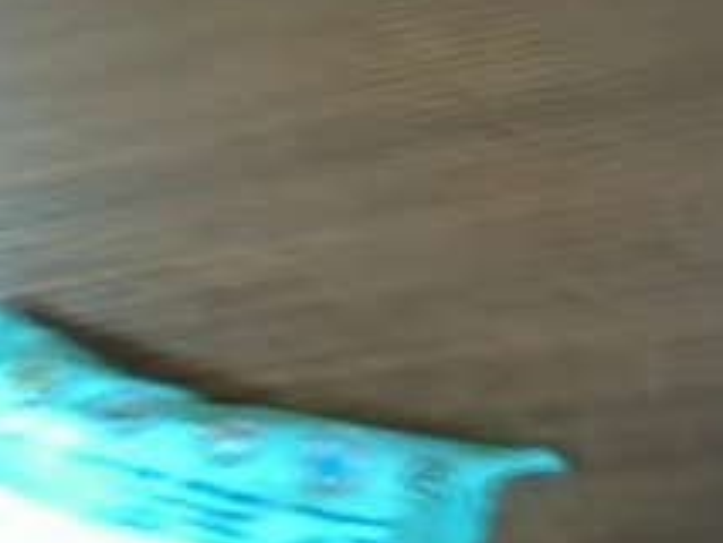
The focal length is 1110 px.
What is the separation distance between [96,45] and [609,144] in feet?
0.327

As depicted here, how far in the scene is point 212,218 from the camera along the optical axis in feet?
0.705

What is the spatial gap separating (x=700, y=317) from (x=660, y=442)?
0.079ft

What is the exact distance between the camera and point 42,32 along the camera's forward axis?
218 millimetres

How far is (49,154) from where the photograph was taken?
0.217 meters

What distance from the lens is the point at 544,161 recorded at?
0.212 m

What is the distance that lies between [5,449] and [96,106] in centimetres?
7.0

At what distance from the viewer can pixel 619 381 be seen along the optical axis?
21.1cm

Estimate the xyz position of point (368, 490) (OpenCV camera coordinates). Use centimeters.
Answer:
(0.1, 4.0, 20.0)

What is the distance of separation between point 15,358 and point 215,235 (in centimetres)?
4.6

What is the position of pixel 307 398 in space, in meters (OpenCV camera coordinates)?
(-0.011, 0.025, 0.213)

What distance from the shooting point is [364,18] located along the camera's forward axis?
0.215 metres

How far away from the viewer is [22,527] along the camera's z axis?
202mm

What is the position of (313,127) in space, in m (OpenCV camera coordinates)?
(-0.010, -0.027, 0.215)

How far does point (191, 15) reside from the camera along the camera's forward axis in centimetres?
21.6

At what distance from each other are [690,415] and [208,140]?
0.341 ft

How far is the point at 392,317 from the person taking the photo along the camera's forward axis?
21.3 centimetres

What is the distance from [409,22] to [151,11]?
50 millimetres
